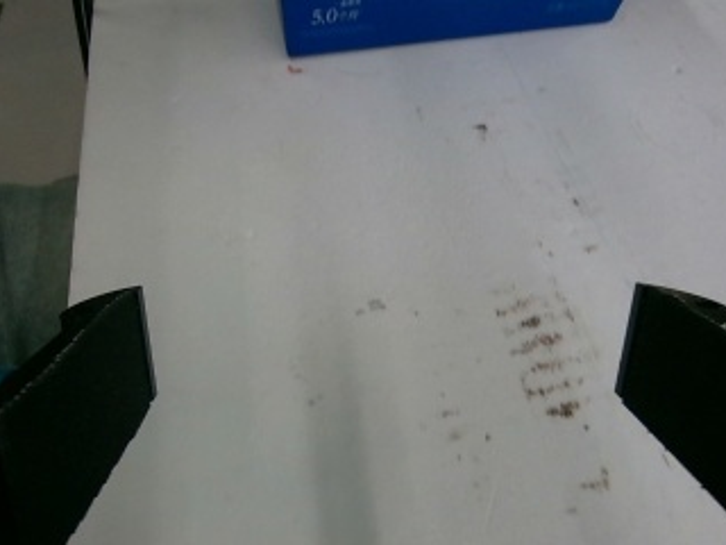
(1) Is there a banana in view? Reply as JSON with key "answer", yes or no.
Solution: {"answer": "no"}
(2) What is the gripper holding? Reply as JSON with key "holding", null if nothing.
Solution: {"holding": null}
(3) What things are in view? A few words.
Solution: blue box, stained white surface, black gripper fingers
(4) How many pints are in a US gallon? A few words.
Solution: 8 pints
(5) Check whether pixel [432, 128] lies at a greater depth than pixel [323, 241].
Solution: yes
